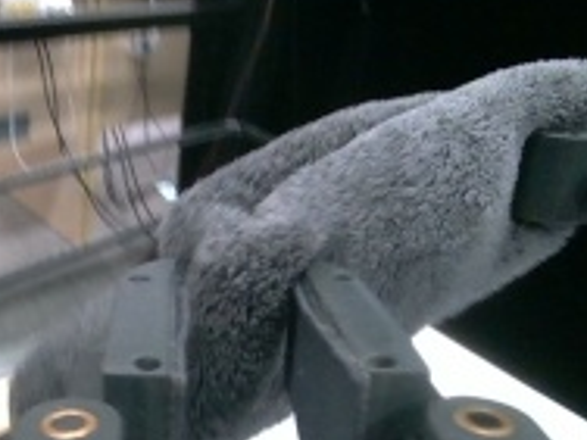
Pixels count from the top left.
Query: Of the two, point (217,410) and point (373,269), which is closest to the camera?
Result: Weighing point (217,410) against point (373,269) for camera distance, the nearer is point (217,410).
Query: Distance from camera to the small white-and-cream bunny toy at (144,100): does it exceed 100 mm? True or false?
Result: I can't spot any small white-and-cream bunny toy.
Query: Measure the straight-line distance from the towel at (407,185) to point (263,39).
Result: Between the towel at (407,185) and point (263,39), the distance is 1404 mm.
